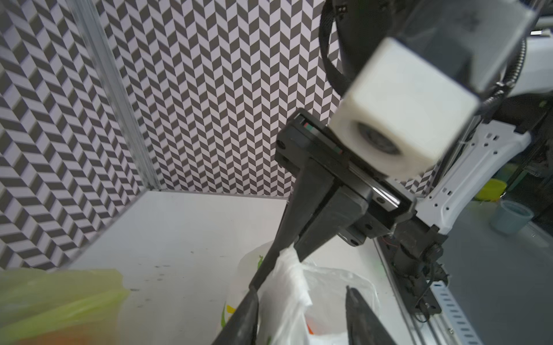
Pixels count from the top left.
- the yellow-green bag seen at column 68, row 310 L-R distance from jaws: left: 271 millimetres
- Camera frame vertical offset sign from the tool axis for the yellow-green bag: down
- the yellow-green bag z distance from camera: 232 millimetres
